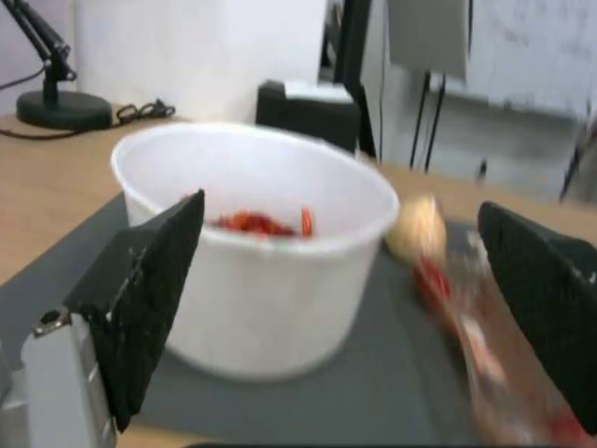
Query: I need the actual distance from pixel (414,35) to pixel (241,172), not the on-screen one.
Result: About 167.9 cm
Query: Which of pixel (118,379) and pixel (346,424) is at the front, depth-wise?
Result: Pixel (118,379)
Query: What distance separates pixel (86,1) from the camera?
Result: About 74.8 cm
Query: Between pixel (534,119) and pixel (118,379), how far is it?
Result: About 343.2 cm
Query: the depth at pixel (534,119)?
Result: About 280.4 cm
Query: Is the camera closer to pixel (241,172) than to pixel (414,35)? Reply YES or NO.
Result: YES
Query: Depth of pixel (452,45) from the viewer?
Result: About 162.8 cm
